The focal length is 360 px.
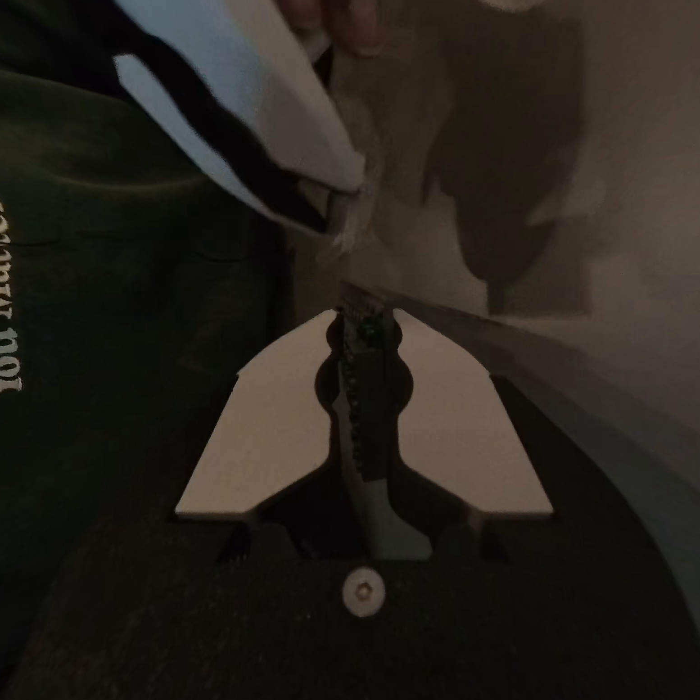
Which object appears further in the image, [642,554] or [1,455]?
[1,455]

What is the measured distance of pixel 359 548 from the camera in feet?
0.664

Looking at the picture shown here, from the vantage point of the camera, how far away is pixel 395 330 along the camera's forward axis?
0.114m

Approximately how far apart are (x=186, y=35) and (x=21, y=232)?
21.9 centimetres

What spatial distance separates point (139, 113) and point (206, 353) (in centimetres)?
20.5

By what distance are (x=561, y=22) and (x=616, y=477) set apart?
154 millimetres

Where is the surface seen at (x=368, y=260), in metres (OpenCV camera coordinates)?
(0.011, -0.053, 0.211)

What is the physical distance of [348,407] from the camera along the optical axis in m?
0.226

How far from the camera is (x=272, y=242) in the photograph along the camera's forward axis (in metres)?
0.302

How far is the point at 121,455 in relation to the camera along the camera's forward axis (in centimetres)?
23.2

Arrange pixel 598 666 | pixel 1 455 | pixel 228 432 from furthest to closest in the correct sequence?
pixel 1 455 → pixel 228 432 → pixel 598 666

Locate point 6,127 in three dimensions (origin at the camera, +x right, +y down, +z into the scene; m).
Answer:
(-0.232, -0.151, 0.251)

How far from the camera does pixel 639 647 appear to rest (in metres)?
0.047

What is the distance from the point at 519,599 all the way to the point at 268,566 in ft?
0.114

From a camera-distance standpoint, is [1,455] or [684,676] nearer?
[684,676]

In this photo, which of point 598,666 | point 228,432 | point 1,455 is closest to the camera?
point 598,666

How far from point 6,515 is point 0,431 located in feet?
0.149

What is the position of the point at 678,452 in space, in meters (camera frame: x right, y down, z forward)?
(0.089, 0.028, 0.095)

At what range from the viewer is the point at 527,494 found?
66 millimetres

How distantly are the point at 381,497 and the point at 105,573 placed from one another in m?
0.158

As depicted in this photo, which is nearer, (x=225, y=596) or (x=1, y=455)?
(x=225, y=596)

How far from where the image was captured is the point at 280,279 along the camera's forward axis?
0.313 m

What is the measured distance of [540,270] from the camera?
126 millimetres
